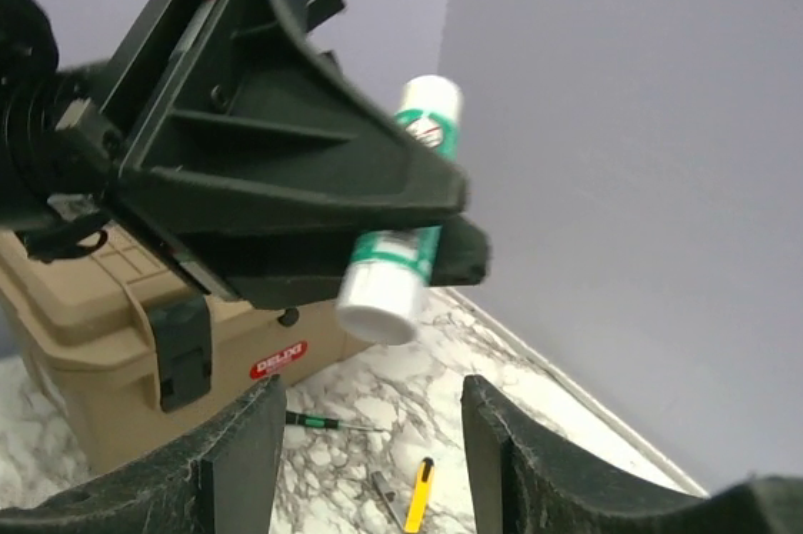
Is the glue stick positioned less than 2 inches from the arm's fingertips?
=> yes
